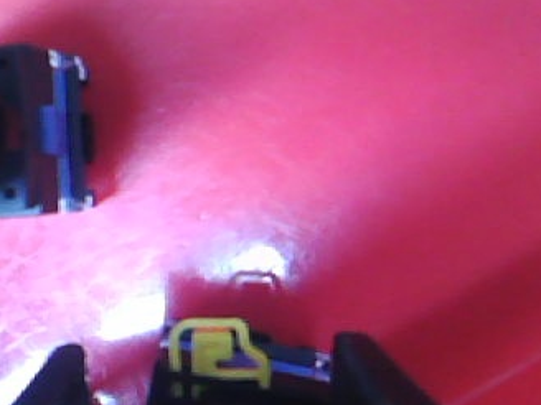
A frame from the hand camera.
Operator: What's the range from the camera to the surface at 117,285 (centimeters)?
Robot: 16.6 centimeters
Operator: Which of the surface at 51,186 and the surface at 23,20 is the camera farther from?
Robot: The surface at 23,20
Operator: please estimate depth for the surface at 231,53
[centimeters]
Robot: 16.5 centimeters
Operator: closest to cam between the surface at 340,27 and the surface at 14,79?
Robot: The surface at 14,79
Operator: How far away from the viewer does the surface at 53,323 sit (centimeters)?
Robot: 16.7 centimeters
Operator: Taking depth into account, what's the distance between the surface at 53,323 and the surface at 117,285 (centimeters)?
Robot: 1.6 centimeters
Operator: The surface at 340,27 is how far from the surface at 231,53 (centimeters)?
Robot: 2.2 centimeters
